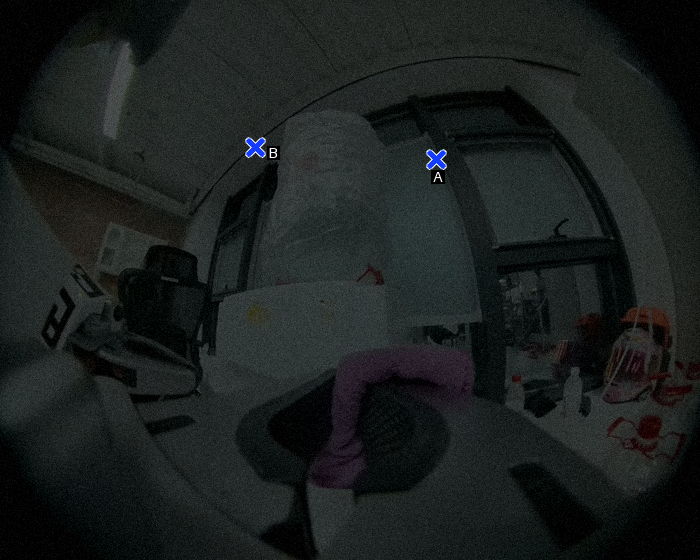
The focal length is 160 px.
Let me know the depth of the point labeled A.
about 0.804m

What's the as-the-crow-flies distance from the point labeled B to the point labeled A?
about 1.781m

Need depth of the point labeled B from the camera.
about 1.325m

